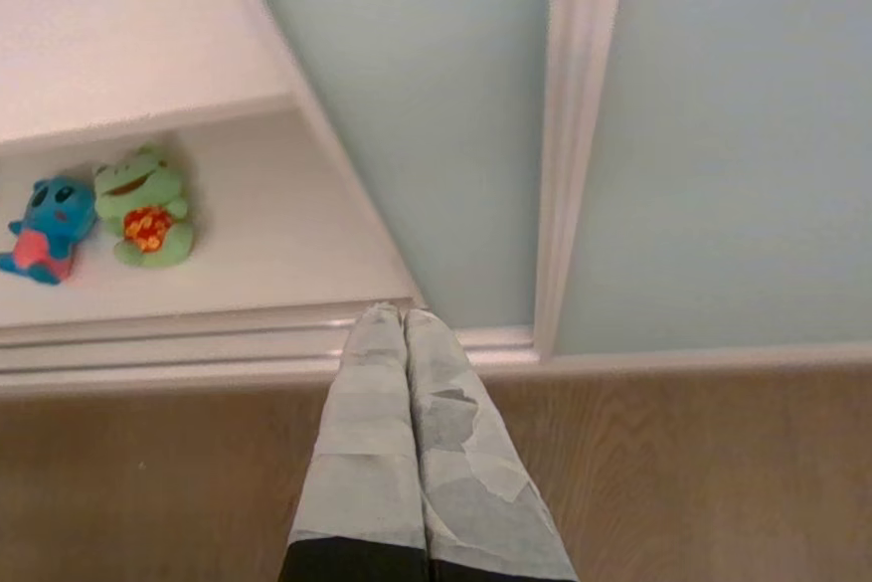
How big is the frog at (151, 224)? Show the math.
Physical size ~ 16.7 cm
Opposite edges: (125, 161), (169, 265)
Size in the image = sqrt((169 - 125)**2 + (265 - 161)**2) = 113 px
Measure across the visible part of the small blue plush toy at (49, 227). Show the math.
Physical size ~ 16.1 cm
Opposite edges: (27, 275), (72, 179)
Size in the image = sqrt((72 - 27)**2 + (275 - 179)**2) = 106 px
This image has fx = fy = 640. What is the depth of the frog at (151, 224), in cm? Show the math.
Distance = focal length * physical size / size in the image = 640 * 16.7 / 113 = 94.6 cm
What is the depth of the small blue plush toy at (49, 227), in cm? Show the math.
Distance = focal length * physical size / size in the image = 640 * 16.1 / 106 = 97.2 cm
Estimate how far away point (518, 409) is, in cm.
89.7
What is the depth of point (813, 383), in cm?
82.5
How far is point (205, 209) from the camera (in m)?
0.98
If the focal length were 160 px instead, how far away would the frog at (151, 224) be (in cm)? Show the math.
Distance = focal length * physical size / size in the image = 160 * 16.7 / 113 = 23.6 cm
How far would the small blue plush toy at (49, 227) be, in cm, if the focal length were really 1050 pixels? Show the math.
Distance = focal length * physical size / size in the image = 1050 * 16.1 / 106 = 159.5 cm
